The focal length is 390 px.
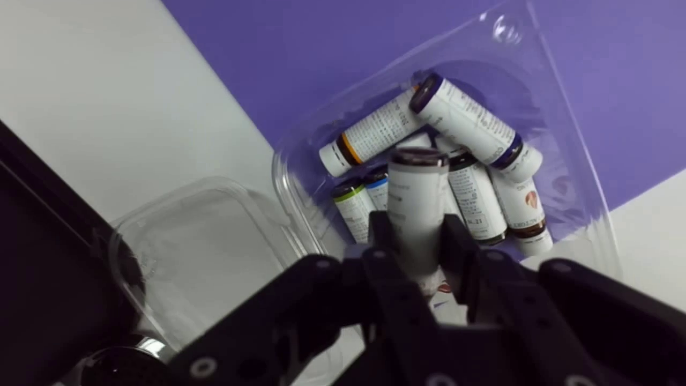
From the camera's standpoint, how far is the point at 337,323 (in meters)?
0.12

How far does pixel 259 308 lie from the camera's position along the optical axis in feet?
0.33

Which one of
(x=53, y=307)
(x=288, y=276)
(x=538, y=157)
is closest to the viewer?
(x=288, y=276)

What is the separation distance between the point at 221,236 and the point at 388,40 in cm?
18.5

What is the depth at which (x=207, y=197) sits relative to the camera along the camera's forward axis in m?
0.29

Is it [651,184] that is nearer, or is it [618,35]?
[618,35]

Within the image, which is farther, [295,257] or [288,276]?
[295,257]

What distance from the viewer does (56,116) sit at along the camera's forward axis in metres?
0.28

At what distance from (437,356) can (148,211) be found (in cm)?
28.0

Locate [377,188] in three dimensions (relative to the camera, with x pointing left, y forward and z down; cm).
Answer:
(-2.0, 25.0, -0.4)

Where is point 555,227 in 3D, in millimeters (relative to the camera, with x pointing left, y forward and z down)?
(-146, 273, 22)

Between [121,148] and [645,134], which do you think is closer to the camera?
[645,134]

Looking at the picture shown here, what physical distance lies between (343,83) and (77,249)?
0.24 metres

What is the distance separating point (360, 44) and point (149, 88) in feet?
0.48

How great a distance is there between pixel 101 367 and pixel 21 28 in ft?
0.84

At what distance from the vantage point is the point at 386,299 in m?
0.10

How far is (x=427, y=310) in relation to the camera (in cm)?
9.3

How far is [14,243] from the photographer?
295 millimetres

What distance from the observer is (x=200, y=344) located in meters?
0.09

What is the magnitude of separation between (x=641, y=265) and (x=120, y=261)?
1.269 feet

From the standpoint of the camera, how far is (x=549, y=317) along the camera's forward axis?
0.300 feet

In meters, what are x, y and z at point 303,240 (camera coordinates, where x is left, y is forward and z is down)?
(0.031, 0.293, 0.034)

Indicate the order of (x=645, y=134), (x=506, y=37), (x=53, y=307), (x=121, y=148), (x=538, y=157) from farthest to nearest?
(x=53, y=307)
(x=121, y=148)
(x=645, y=134)
(x=538, y=157)
(x=506, y=37)
